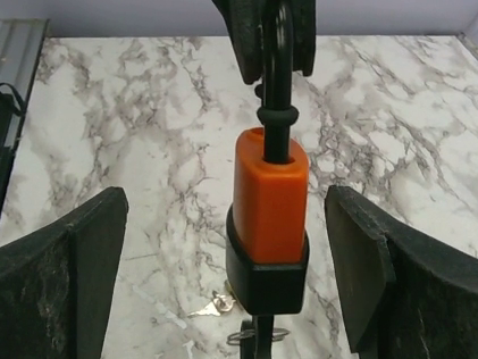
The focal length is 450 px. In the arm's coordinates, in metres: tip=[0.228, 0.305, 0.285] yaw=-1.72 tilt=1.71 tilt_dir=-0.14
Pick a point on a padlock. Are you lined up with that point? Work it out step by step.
Padlock: pixel (271, 188)
Spot straight below the gripper: (226, 193)
Gap right in the image ≈ 0.009 m
Gap up in the image ≈ -0.023 m
Image right, in the arm's axes = (cos(yaw), sin(yaw)) = (cos(-1.72), sin(-1.72)) = (-0.149, -0.989)
Image up, in the arm's axes = (-sin(yaw), cos(yaw)) = (0.989, -0.149)
Move = gap right × image right + gap up × image up = 0.009 × (-0.149, -0.989) + (-0.023) × (0.989, -0.149) = (-0.024, -0.005) m
Target = tip + move = (0.228, 0.305) + (-0.024, -0.005) = (0.204, 0.300) m
Length of the move = √((-0.024)² + (-0.005)²) = 0.025 m
Lined up (within 0.02 m)? 0.025 ≥ 0.02, so no
